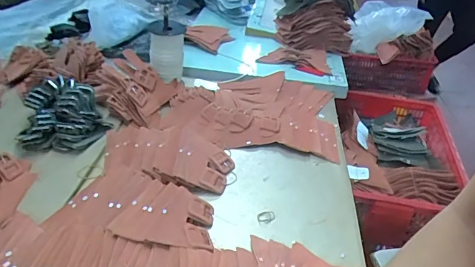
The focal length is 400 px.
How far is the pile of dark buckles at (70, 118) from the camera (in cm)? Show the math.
Edges: (25, 128), (111, 128)
Real span ≈ 18.6 cm
Span in pixels = 111 - 25 = 86 px
Distance = focal length * real span / span in pixels = 400 * 18.6 / 86 = 86.5 cm
